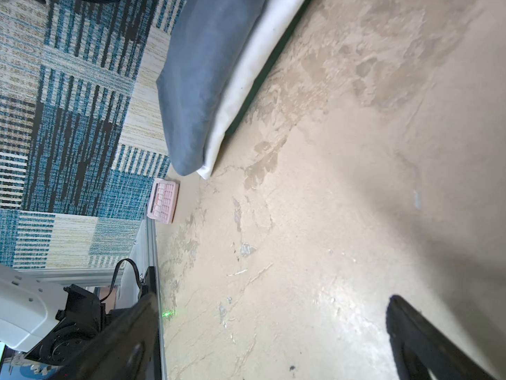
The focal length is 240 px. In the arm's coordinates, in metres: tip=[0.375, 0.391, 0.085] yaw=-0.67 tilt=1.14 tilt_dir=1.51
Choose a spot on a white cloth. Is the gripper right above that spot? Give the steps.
White cloth: at (264, 56)
Going straight down, the gripper lands at: (359, 295)
Gap right in the picture ≈ -0.055 m
Gap up in the picture ≈ 0.193 m
Picture right, in the arm's axes = (cos(yaw), sin(yaw)) = (cos(-0.67), sin(-0.67)) = (0.784, -0.621)
Picture up, in the arm's axes = (-sin(yaw), cos(yaw)) = (0.621, 0.784)
Move = gap right · picture right + gap up · picture up = -0.055 · (0.784, -0.621) + 0.193 · (0.621, 0.784) = (0.077, 0.185) m
Goal = tip + move = (0.375, 0.391) + (0.077, 0.185) = (0.452, 0.576) m
Length of the move = √(0.077² + 0.185²) = 0.200 m
Lined up (within 0.02 m)? 0.200 ≥ 0.02, so no
